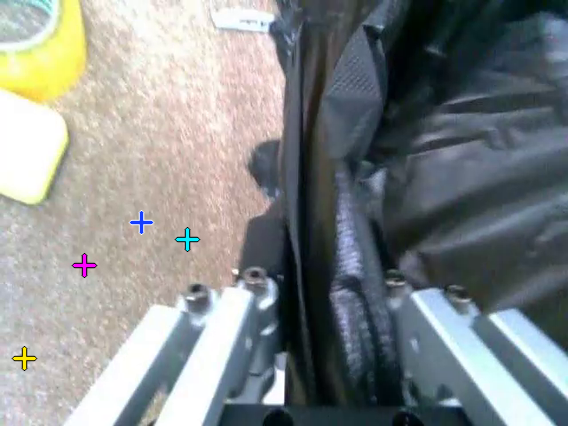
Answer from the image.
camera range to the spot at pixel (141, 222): 31.6cm.
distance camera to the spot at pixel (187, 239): 33.2cm.
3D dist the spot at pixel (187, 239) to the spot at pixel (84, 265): 10.1cm.
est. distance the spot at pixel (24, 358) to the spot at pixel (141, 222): 13.1cm.
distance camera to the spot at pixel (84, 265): 28.5cm.
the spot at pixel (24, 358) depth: 25.2cm.
